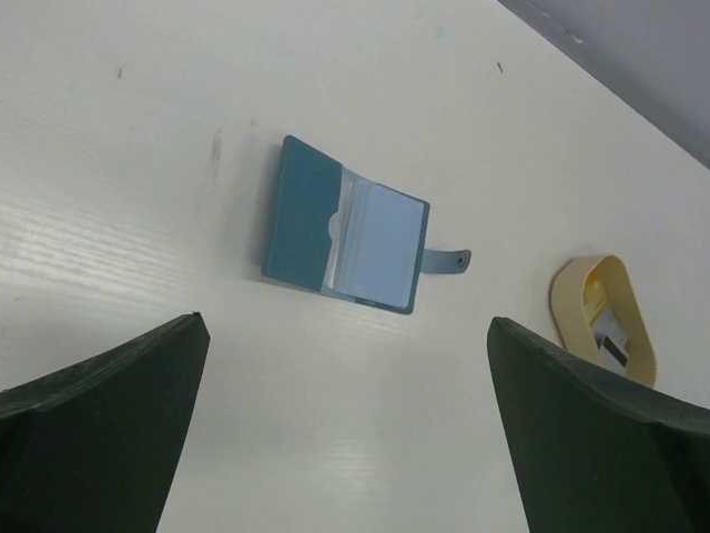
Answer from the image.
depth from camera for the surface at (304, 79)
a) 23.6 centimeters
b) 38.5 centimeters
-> b) 38.5 centimeters
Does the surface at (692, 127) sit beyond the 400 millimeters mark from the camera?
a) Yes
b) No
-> a) Yes
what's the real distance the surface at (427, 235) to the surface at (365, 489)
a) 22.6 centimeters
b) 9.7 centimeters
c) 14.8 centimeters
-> a) 22.6 centimeters
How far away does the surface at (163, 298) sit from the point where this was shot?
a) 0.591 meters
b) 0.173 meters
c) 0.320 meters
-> c) 0.320 meters
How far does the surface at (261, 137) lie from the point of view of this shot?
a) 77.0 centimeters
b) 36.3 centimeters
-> b) 36.3 centimeters
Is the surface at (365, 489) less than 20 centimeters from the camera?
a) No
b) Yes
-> a) No
